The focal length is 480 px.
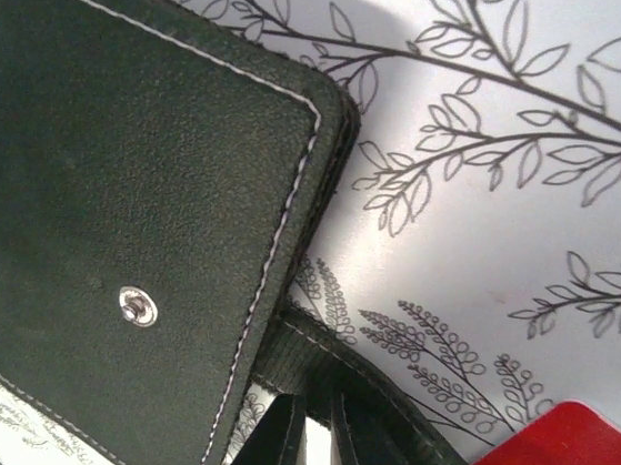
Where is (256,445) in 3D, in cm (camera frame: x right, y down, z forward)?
(-0.8, 3.1, 6.8)

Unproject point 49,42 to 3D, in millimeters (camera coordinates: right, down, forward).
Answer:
(-40, -29, 74)

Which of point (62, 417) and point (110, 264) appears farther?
point (62, 417)

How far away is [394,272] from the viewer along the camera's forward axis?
3.13 inches

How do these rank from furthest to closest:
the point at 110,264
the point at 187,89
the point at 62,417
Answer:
the point at 62,417 → the point at 110,264 → the point at 187,89

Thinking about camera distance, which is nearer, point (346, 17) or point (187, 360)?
point (346, 17)

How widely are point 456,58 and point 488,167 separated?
15 mm

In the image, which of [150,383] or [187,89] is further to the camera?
[150,383]

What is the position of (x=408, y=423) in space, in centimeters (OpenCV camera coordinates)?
(1.8, 3.5, 8.5)

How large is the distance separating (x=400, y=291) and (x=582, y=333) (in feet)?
0.091

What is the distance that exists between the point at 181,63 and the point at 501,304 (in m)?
0.059

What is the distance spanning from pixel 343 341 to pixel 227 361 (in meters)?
0.022

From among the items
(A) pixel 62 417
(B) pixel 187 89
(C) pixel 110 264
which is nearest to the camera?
(B) pixel 187 89

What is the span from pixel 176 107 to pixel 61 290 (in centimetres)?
5.2

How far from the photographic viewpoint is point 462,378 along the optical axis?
0.081m

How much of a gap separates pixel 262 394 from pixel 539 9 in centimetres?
8.4

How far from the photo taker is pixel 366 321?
0.086m

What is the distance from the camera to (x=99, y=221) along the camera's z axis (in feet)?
0.277

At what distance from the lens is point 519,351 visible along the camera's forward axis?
0.074 metres

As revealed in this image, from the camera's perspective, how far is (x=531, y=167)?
64mm

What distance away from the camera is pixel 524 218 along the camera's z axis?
67mm

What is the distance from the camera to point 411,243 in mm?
76

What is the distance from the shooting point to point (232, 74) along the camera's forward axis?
6.3 centimetres
